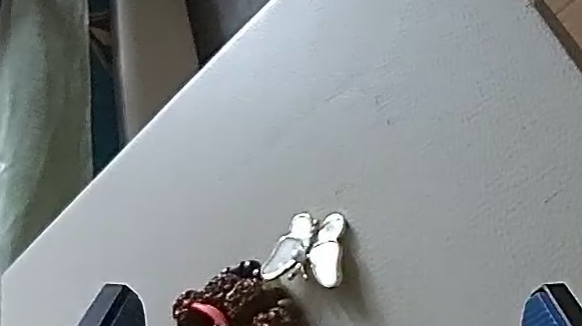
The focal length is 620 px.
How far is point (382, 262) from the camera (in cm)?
21.6
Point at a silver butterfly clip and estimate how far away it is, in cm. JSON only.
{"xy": [309, 250], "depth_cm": 23.5}
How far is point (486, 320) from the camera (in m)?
0.18
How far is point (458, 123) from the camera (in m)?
0.21
